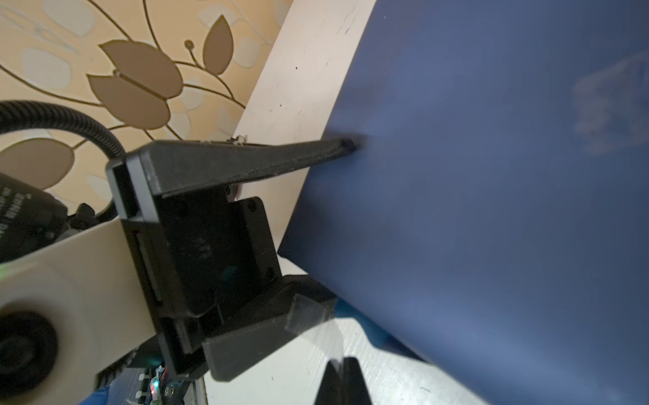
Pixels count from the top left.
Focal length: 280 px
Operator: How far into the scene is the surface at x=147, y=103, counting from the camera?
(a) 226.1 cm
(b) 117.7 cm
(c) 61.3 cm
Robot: (c) 61.3 cm
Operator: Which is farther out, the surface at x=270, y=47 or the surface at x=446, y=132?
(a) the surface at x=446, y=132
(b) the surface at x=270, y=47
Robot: (b) the surface at x=270, y=47
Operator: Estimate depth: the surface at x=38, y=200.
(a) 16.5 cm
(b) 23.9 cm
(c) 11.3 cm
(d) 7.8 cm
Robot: (a) 16.5 cm
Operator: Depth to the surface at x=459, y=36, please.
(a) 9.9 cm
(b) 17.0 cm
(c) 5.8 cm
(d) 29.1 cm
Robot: (a) 9.9 cm
